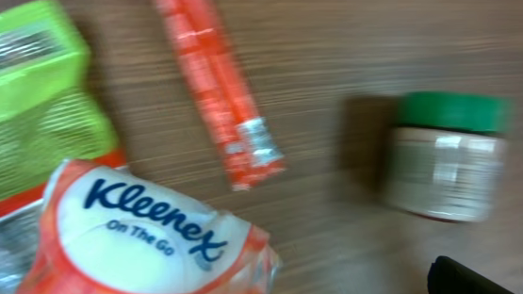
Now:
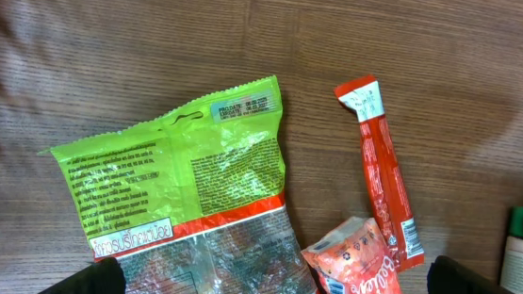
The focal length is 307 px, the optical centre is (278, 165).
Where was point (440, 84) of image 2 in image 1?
out of view
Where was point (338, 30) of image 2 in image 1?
out of view
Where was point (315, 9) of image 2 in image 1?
out of view
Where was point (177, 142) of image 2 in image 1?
out of view
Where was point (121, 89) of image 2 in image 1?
out of view
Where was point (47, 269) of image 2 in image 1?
out of view
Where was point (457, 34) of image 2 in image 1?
out of view
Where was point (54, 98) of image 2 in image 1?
out of view
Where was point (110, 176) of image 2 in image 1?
out of view
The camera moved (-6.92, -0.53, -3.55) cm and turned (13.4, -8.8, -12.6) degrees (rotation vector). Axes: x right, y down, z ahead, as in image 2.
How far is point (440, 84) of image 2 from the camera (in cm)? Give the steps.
Same point in image 1: out of view, so can't triangulate
Estimated depth ≈ 24.8 cm
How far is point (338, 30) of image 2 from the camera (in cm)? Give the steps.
Same point in image 1: out of view, so can't triangulate
Estimated depth ≈ 23.4 cm
